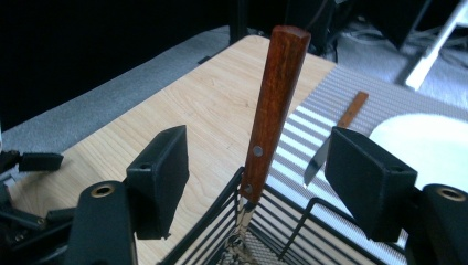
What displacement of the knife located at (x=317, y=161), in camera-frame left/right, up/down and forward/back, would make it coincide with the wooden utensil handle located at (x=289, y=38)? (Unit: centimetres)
left by 8.6 centimetres, up by 7.4 centimetres and back by 21.7 centimetres
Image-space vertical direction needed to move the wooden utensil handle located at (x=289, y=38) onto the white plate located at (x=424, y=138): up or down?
down
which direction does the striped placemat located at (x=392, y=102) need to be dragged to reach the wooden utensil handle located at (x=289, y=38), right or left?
left
